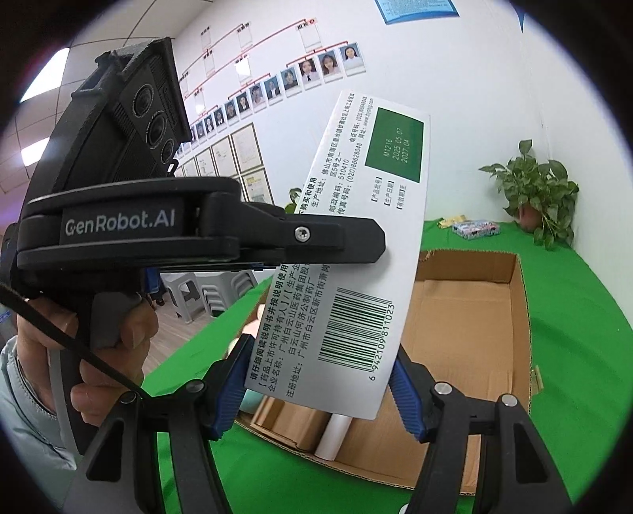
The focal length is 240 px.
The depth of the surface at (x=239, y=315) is 0.678 metres.
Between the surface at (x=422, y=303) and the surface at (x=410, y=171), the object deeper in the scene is the surface at (x=422, y=303).
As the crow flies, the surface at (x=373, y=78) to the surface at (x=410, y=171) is 1.212 metres.
